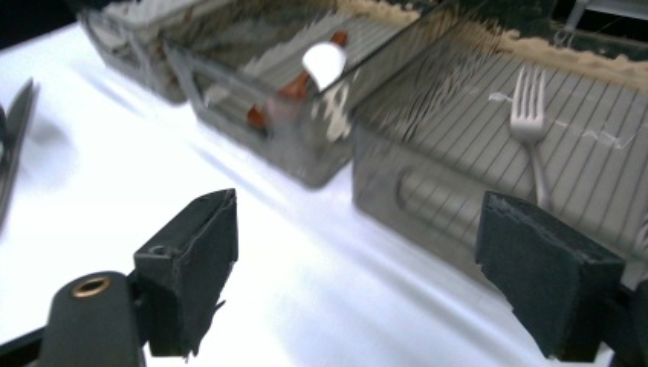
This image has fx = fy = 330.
far object point x=384, y=312 vs the fork at x=531, y=130 = fork at x=531, y=130
nearer the camera, point x=159, y=343 or point x=320, y=172 = point x=159, y=343
farther from viewpoint point x=575, y=191 vs point x=500, y=230 = point x=575, y=191
depth of point x=517, y=324 (centimetres) = 16.9
point x=330, y=178 distance to camera (centimetres) = 24.3
line length point x=517, y=324 to the fork at x=531, y=130 (centimetres) = 15.0
